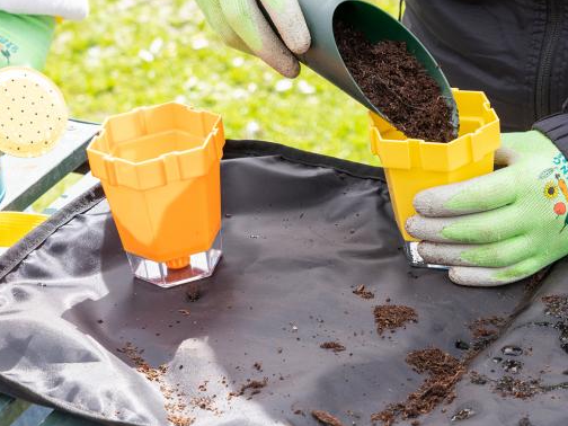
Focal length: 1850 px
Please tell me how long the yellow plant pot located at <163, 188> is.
0.4 feet, roughly.
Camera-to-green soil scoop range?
4.4 feet or so.
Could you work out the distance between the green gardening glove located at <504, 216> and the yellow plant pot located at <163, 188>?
approx 0.8 feet
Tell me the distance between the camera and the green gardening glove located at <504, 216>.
4.2 feet.
